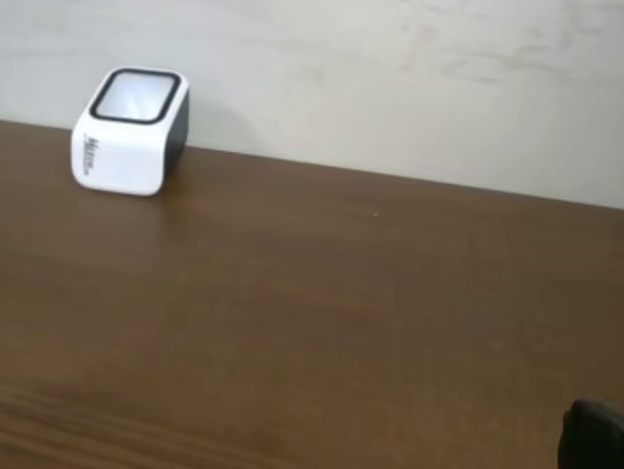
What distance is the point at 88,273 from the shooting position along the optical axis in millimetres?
414

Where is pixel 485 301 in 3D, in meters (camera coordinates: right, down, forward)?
(0.130, 0.051, 0.441)

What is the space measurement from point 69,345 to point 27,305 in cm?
5.5

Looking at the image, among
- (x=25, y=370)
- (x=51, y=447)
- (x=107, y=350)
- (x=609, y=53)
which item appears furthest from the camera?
(x=609, y=53)

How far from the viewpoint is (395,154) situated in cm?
62.2

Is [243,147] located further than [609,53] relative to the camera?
Yes

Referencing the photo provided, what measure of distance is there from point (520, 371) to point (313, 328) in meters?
0.135

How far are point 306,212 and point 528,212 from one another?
22.7 cm

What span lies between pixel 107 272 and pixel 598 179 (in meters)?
0.494

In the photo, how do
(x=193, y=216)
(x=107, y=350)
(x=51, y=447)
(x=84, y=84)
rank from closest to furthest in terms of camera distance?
(x=51, y=447), (x=107, y=350), (x=193, y=216), (x=84, y=84)

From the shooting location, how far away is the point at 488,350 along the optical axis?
0.392m

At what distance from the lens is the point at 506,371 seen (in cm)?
37.4

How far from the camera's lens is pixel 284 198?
0.555 metres

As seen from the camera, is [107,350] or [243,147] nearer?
[107,350]

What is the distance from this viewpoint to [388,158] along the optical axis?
62.4 centimetres

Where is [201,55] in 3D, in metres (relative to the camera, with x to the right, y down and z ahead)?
(-0.118, -0.192, 0.594)

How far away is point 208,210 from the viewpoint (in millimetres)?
518

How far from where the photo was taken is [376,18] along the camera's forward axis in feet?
1.826

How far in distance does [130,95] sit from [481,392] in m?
0.410

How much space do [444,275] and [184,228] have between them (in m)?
0.221

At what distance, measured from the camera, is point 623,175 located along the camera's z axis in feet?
1.975

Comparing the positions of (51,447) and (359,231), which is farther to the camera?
(359,231)

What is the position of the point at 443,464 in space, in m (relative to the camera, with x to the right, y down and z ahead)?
(0.068, 0.120, 0.305)
